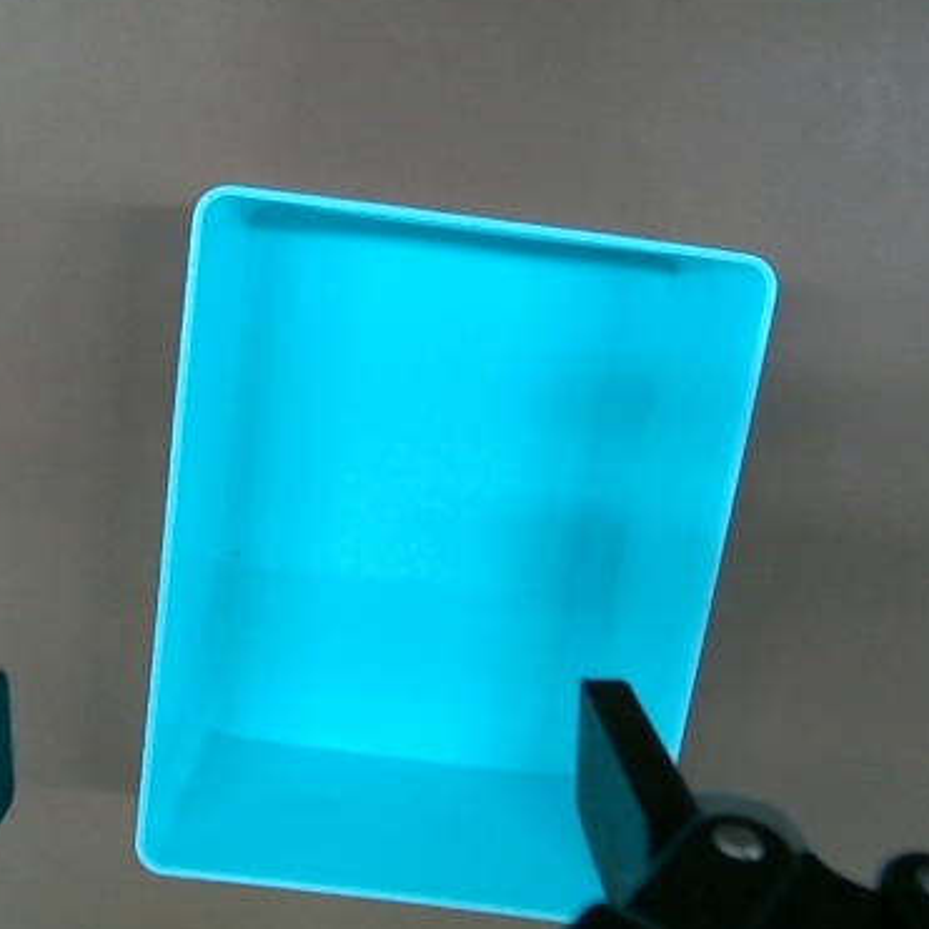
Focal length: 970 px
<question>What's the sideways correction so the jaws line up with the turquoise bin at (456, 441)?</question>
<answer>I need to move sideways to line up with the turquoise bin at (456, 441), and the move is 60 millimeters to the right.</answer>
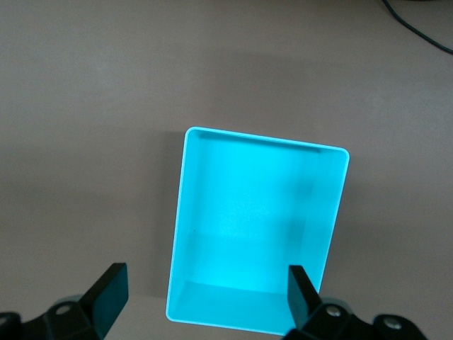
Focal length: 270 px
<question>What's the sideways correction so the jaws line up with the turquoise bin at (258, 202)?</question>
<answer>I need to move sideways to line up with the turquoise bin at (258, 202), and the move is 69 millimeters to the right.</answer>
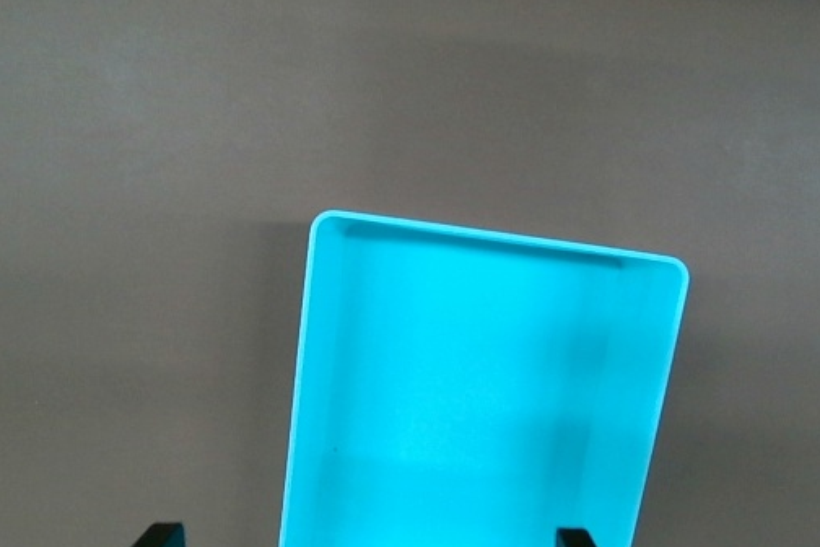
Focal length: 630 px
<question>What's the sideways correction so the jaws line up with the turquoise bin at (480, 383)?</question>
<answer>I need to move sideways to line up with the turquoise bin at (480, 383), and the move is 64 millimeters to the right.</answer>
